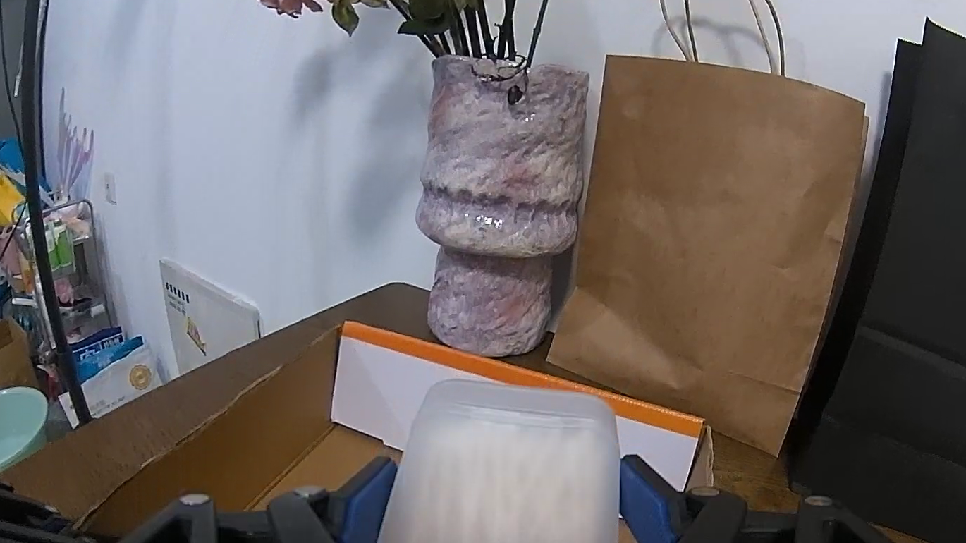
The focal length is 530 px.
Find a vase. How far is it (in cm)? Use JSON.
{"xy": [504, 172], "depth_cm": 36.4}
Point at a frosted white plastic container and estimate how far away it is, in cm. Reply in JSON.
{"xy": [504, 506], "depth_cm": 11.4}
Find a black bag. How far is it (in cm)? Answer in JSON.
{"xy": [931, 420], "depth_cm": 26.0}
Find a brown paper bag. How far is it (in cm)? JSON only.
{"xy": [723, 175], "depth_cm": 33.9}
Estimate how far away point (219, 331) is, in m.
0.914
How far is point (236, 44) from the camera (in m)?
0.649
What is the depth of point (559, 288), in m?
0.464
